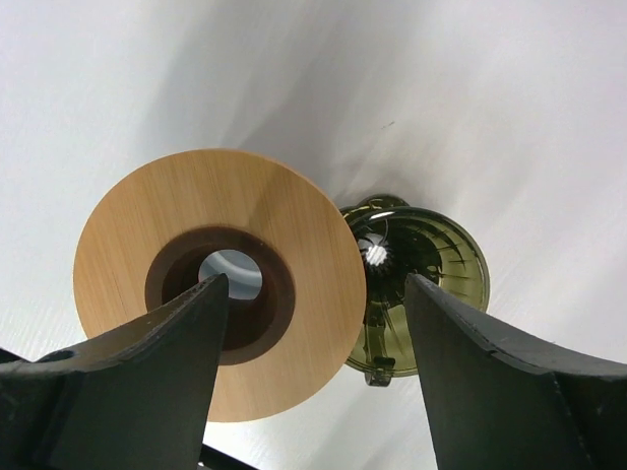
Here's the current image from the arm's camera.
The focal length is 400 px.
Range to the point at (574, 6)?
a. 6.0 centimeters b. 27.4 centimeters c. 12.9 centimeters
b.
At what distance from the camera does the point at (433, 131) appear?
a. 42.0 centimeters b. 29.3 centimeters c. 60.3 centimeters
b.
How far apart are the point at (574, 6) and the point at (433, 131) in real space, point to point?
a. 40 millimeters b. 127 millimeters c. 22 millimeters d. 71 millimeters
b.
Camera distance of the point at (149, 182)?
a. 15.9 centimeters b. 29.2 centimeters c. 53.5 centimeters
a.
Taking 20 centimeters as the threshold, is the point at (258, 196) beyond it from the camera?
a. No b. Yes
a.
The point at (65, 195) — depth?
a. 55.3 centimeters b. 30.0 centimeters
b.
